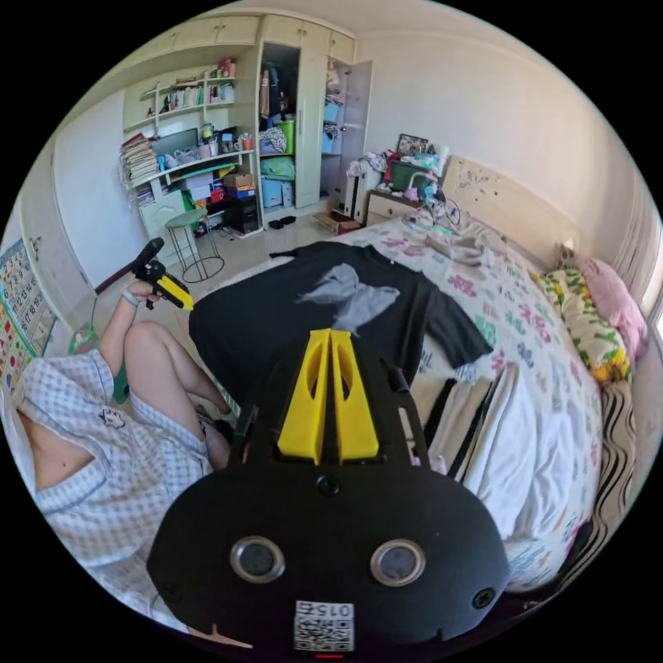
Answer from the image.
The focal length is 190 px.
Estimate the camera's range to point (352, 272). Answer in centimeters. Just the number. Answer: 56.7
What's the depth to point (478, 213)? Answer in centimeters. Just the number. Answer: 123.0
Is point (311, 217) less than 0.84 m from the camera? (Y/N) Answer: N
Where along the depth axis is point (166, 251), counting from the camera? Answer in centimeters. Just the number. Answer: 125.8
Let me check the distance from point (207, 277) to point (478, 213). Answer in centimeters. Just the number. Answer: 237.3
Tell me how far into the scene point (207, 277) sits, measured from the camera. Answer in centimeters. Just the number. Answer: 127.3
